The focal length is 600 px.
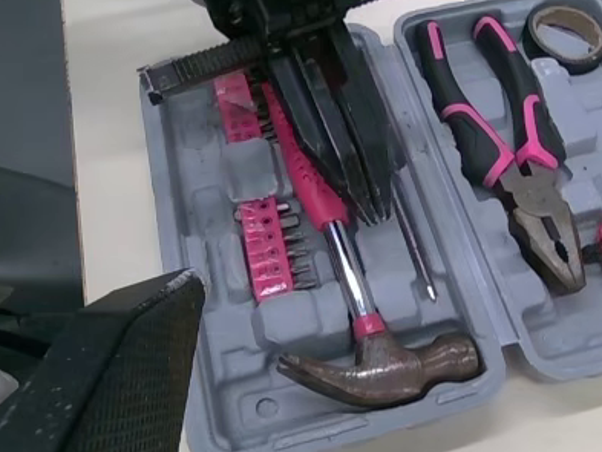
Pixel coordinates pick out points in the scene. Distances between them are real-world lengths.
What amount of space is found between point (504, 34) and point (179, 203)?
0.179 metres

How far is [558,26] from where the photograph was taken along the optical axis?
12.15 inches

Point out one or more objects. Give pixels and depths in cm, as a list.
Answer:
- tape roll (564, 31): 30.7 cm

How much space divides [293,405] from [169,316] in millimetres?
157

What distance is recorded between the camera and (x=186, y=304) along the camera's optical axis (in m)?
0.095

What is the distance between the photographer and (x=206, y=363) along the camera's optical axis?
0.230 metres

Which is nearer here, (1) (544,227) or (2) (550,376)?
(2) (550,376)

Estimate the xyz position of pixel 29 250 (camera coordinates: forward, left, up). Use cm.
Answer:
(40.1, 17.3, -1.7)

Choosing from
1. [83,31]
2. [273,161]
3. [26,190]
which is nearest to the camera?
[273,161]

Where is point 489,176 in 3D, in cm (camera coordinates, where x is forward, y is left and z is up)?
(25.6, -8.3, 2.1)

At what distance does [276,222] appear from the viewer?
256 mm

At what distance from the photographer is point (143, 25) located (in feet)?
1.125

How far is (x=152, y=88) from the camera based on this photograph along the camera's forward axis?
22.9cm

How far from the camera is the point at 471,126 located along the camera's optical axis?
265 mm

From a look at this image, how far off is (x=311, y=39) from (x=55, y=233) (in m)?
0.270

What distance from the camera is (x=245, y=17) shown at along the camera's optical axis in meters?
0.219

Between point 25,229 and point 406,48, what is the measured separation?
274 millimetres

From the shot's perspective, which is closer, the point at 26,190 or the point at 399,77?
the point at 399,77
